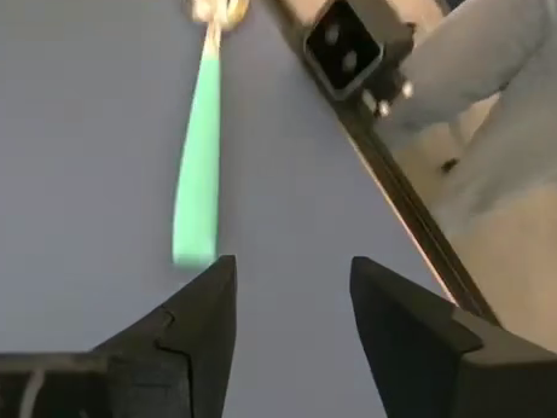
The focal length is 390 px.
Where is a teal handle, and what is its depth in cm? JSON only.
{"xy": [193, 234], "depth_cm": 17.3}
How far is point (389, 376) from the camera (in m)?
0.082
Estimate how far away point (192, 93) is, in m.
0.204
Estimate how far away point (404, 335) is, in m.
0.075
